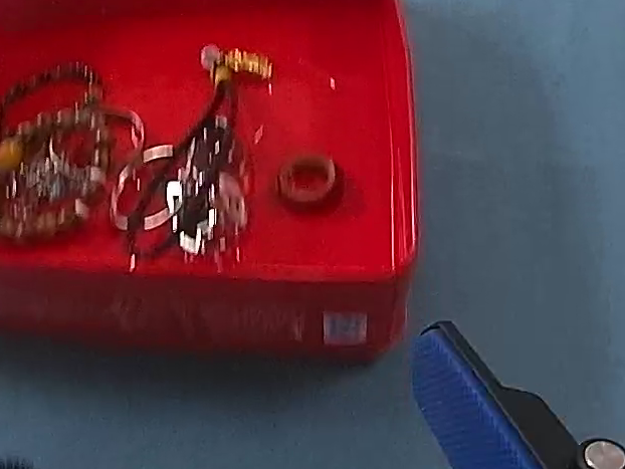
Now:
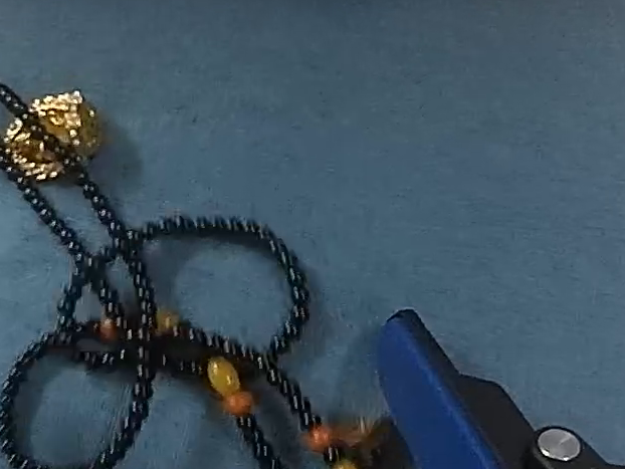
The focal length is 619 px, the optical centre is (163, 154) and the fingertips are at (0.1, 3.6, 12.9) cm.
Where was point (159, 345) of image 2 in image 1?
out of view
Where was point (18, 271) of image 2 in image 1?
out of view
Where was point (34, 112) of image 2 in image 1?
out of view
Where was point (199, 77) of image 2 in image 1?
out of view
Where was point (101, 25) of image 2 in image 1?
[107, 440]
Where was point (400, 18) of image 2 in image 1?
[302, 435]
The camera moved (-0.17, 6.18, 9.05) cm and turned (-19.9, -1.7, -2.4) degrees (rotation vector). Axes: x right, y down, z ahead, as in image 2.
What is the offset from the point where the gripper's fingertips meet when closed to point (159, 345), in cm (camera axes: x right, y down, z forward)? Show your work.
Same point in image 1: out of view, so can't triangulate
Depth ≈ 12.2 cm
Right of the camera = (x - centre x) × depth / focal length = (159 - 163) × 12.2 / 619 = -0.1 cm
Down from the camera = (y - centre y) × depth / focal length = (345 - 154) × 12.2 / 619 = 3.8 cm
From the fingertips = (right, down, depth) - fingertips = (-0.1, 3.8, 12.2) - (0.1, 3.6, 12.9) = (-0.2, 0.2, -0.7) cm
Between the fingers? yes
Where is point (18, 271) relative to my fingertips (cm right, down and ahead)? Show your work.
Same point in image 1: out of view, so can't triangulate
Depth ≈ 14.1 cm
Right of the camera ≈ -3.4 cm
Down from the camera ≈ 2.8 cm
From the fingertips = (right, down, depth) - fingertips = (-3.4, 2.8, 14.1) - (0.1, 3.6, 12.9) = (-3.5, -0.8, 1.2) cm
Between the fingers? maybe
